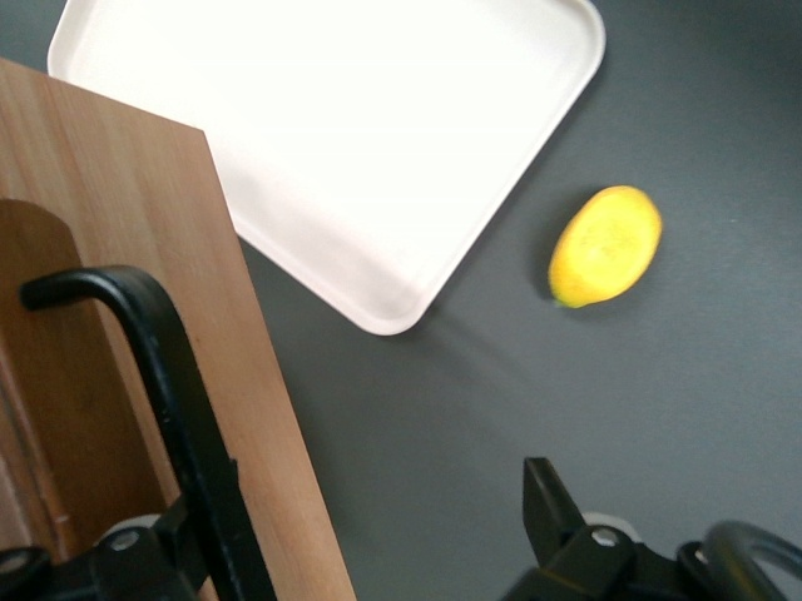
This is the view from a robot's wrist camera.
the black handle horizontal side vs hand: left
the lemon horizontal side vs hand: right
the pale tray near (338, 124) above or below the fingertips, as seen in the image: above
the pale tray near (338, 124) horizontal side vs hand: left
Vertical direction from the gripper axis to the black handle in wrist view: up
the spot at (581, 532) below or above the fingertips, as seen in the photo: below
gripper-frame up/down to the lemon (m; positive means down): -0.07
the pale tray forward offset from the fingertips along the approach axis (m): 0.23
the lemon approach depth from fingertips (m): 0.16
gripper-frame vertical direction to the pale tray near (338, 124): up
